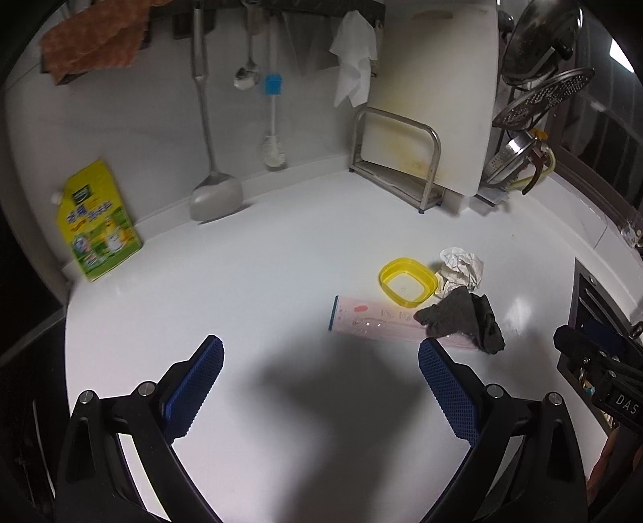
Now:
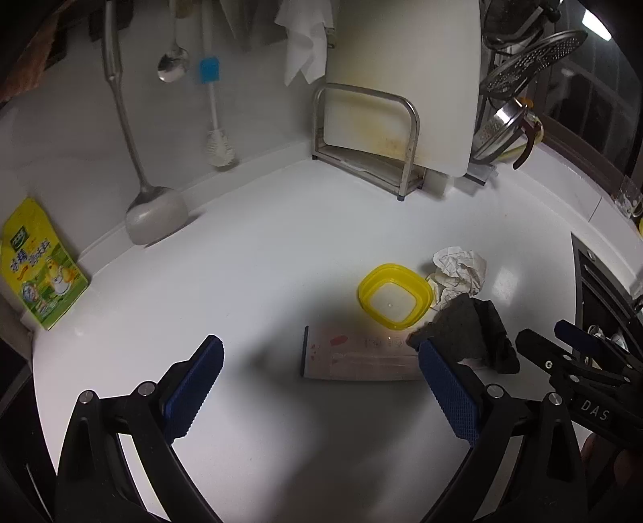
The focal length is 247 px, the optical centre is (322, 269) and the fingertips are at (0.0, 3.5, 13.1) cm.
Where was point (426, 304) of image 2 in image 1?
[432, 291]
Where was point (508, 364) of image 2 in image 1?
[493, 339]
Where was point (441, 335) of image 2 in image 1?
[441, 314]
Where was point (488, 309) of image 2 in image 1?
[481, 300]
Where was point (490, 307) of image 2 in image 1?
[483, 299]
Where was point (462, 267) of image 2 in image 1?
[462, 263]
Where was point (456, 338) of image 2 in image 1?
[453, 315]
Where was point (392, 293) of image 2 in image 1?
[406, 281]
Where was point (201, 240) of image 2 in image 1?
[252, 225]
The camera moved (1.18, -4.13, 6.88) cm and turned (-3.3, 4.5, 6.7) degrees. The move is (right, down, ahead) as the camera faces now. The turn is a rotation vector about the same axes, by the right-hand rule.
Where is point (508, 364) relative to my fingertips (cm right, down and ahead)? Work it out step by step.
Match in image 1: (493, 339)
Lens distortion: too large to triangulate
Depth by eye: about 16.1 cm
Right of the camera: about 16.6 cm
Down from the camera: about 8.5 cm
From the fingertips = (right, down, depth) - fingertips = (16.6, 8.5, 16.1) - (0.0, 3.5, 13.1) = (16.6, 5.0, 3.0) cm
Between the fingers? no
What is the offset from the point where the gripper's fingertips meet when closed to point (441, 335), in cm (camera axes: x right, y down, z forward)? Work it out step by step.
Match in image 1: (441, 314)
Lens distortion: too large to triangulate
Depth by eye: about 20.7 cm
Right of the camera: about 11.2 cm
Down from the camera: about 6.2 cm
From the fingertips = (right, down, depth) - fingertips = (11.2, 6.2, 20.7) - (0.0, 3.5, 13.1) = (11.2, 2.7, 7.6) cm
Between the fingers? no
